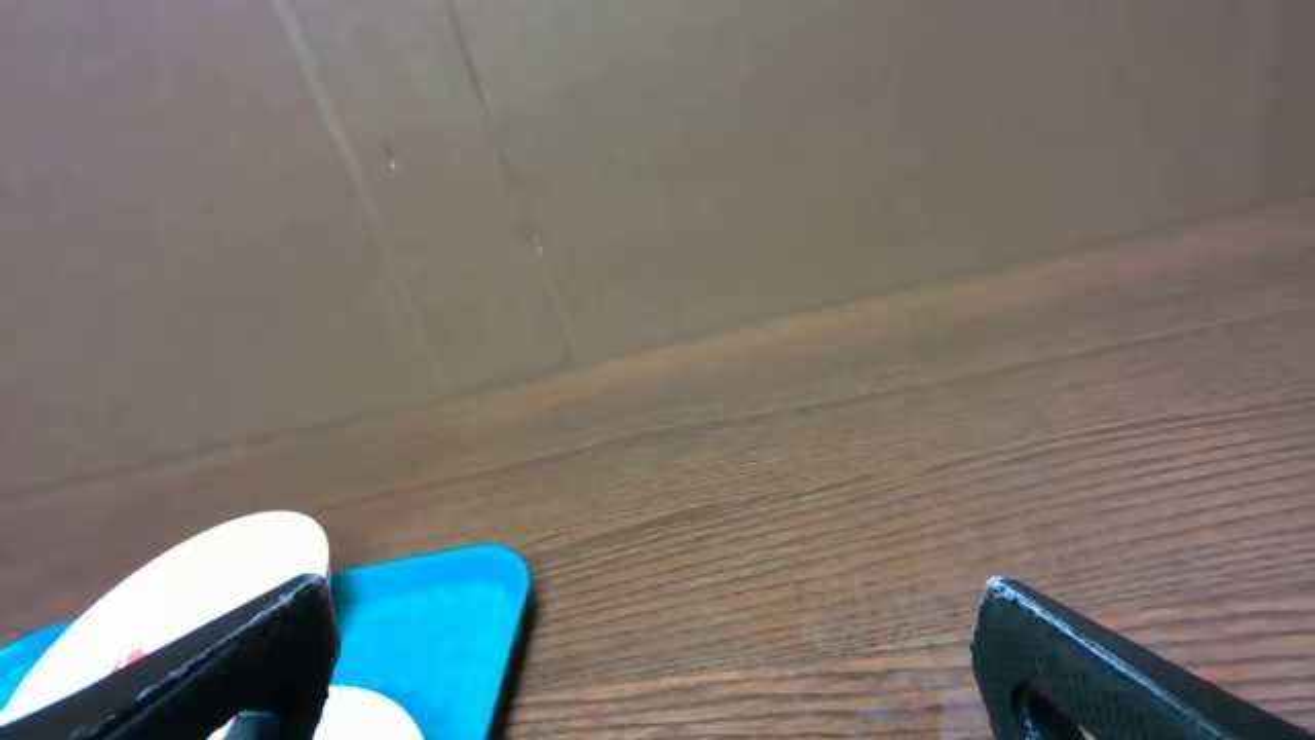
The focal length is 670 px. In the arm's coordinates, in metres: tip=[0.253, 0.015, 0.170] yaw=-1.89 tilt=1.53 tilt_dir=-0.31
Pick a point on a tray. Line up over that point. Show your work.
Tray: pixel (444, 605)
Where the gripper would land: below the picture
Offset right in the picture ≈ -0.180 m
Offset up in the picture ≈ 0.213 m
Picture right, in the arm's axes = (cos(yaw), sin(yaw)) = (cos(-1.89), sin(-1.89)) = (-0.314, -0.949)
Picture up, in the arm's axes = (-sin(yaw), cos(yaw)) = (0.949, -0.314)
Move = offset right · picture right + offset up · picture up = -0.180 · (-0.314, -0.949) + 0.213 · (0.949, -0.314) = (0.259, 0.104) m
Target = tip + move = (0.253, 0.015) + (0.259, 0.104) = (0.512, 0.119) m
Length of the move = √(0.259² + 0.104²) = 0.279 m
Lined up to begin with (within 0.02 m)? 0.279 ≥ 0.02, so no
